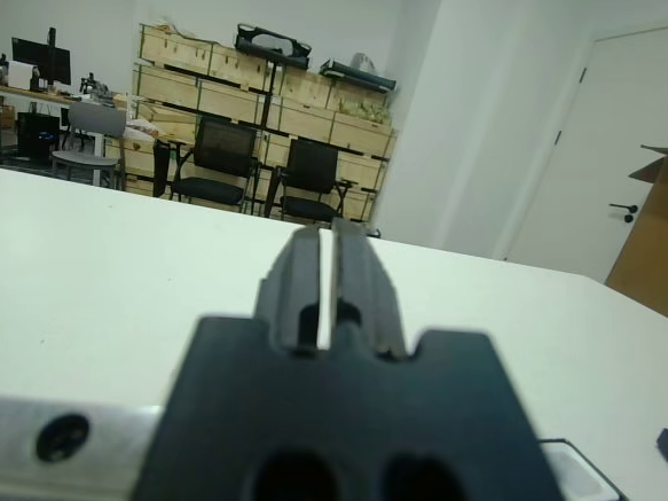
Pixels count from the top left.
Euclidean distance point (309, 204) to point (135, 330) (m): 2.54
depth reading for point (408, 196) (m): 2.89
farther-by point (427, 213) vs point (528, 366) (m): 2.57
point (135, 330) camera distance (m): 0.26
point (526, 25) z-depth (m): 2.51
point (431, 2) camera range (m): 2.55
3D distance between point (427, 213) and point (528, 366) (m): 2.67
